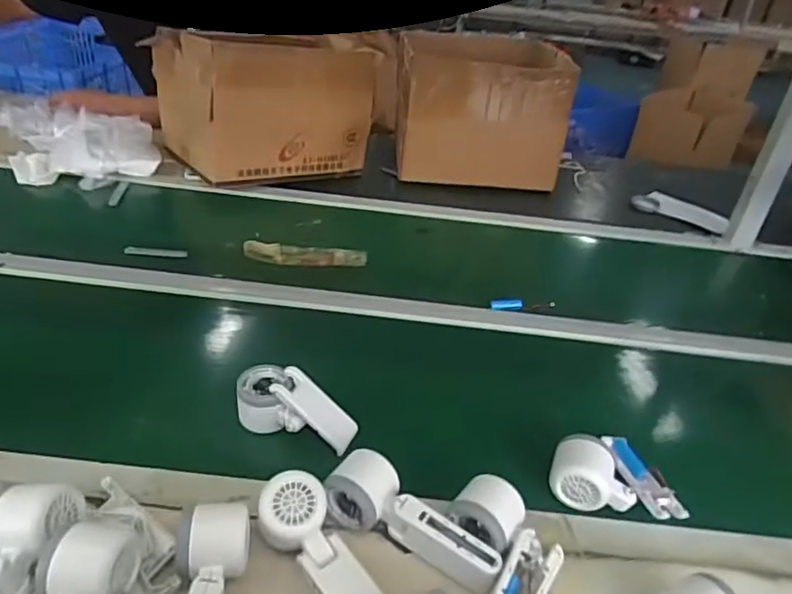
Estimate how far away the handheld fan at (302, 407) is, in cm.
62.0
